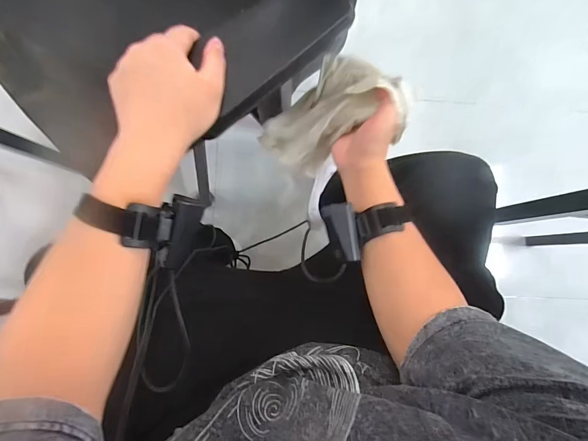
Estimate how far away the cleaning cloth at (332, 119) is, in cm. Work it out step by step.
Opposite edges: (385, 74), (296, 172)
Real size ≈ 18.5 cm
Size in pixels = sqrt((385 - 296)^2 + (172 - 74)^2) = 132 px
Focal length ≈ 340 px
Depth = focal length * real size / size in pixels = 340 * 18.5 / 132 = 47.7 cm
